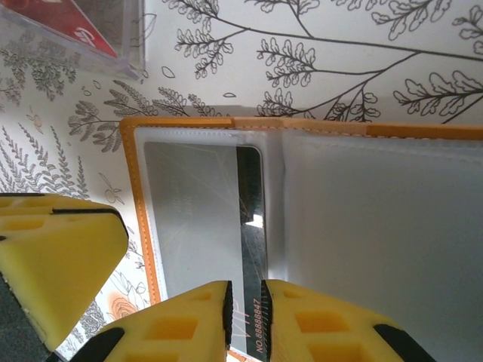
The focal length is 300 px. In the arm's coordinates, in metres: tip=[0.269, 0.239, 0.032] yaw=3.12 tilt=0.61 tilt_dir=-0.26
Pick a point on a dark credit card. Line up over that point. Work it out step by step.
Dark credit card: pixel (250, 211)
Spot straight below the gripper: (265, 274)
Offset right in the image ≈ -0.005 m
Offset up in the image ≈ 0.023 m
Image right, in the arm's axes = (cos(yaw), sin(yaw)) = (cos(3.12), sin(3.12)) = (-1.000, 0.022)
Image up, in the arm's axes = (-sin(yaw), cos(yaw)) = (-0.022, -1.000)
Move = offset right · image right + offset up · image up = -0.005 · (-1.000, 0.022) + 0.023 · (-0.022, -1.000) = (0.004, -0.023) m
Goal = tip + move = (0.269, 0.239) + (0.004, -0.023) = (0.273, 0.216) m
Length of the move = √(0.004² + (-0.023)²) = 0.023 m
Already lined up (within 0.02 m)? 0.023 ≥ 0.02, so no
